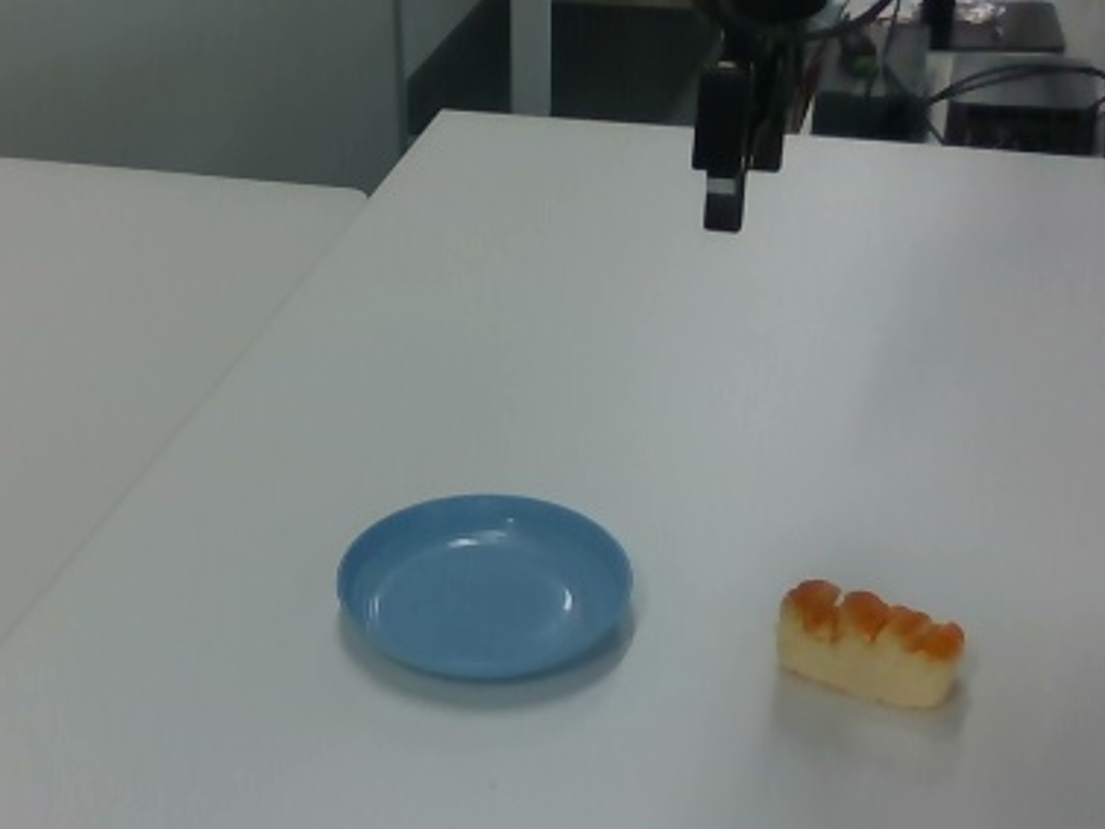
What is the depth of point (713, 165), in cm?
99.6
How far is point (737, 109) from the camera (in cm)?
97.6
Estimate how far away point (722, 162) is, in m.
0.994
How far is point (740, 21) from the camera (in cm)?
98.1
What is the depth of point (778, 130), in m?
1.090
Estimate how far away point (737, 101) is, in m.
0.974
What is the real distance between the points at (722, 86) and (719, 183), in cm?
6.2
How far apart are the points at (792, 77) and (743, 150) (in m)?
0.088
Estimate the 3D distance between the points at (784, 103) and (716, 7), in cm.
11.3
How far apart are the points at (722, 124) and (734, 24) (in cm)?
5.6
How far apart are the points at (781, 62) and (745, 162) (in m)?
0.058
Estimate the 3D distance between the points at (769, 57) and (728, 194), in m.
0.079
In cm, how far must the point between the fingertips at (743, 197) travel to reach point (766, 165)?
4.4
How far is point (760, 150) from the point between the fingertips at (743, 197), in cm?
4.5
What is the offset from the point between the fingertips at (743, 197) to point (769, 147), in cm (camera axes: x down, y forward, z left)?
-3.5, 2.1, -2.1
